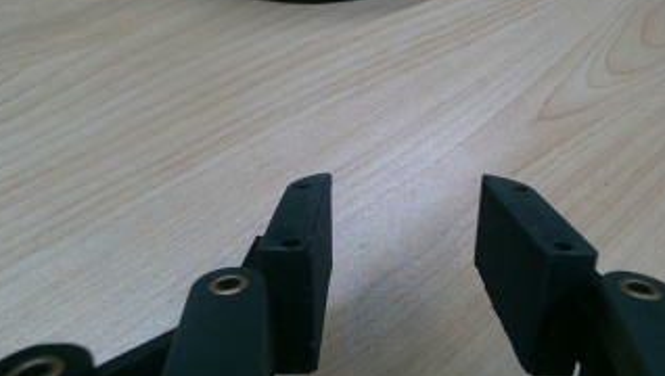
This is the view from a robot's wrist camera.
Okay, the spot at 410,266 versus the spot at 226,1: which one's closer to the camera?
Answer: spot at 410,266
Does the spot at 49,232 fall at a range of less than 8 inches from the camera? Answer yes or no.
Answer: yes
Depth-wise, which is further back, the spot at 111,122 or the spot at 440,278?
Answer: spot at 111,122
